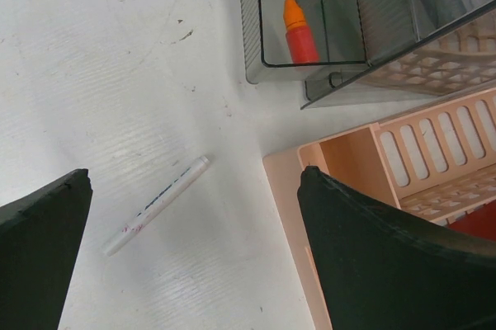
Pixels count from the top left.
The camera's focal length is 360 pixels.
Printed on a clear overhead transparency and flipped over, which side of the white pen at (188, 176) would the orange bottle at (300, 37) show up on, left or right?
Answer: left
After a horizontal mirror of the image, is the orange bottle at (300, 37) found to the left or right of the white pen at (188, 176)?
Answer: left
